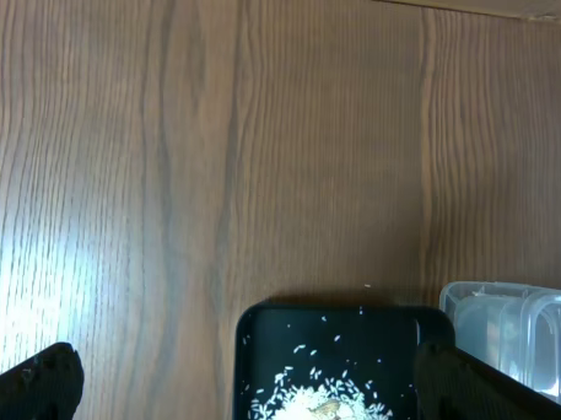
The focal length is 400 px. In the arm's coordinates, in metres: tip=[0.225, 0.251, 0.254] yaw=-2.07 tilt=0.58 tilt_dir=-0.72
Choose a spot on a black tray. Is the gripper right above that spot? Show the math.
Black tray: pixel (382, 332)
Spot straight below the gripper: (201, 291)
Offset right in the picture ≈ 0.167 m
Offset up in the picture ≈ -0.037 m
Picture right, in the arm's axes = (cos(yaw), sin(yaw)) = (cos(-2.07), sin(-2.07)) = (-0.479, -0.878)
Picture up, in the arm's axes = (-sin(yaw), cos(yaw)) = (0.878, -0.479)
Move = offset right × picture right + offset up × picture up = 0.167 × (-0.479, -0.878) + (-0.037) × (0.878, -0.479) = (-0.112, -0.129) m
Goal = tip + move = (0.225, 0.251) + (-0.112, -0.129) = (0.113, 0.122) m
Length of the move = √((-0.112)² + (-0.129)²) = 0.171 m
Lined up (within 0.02 m)? 0.171 ≥ 0.02, so no
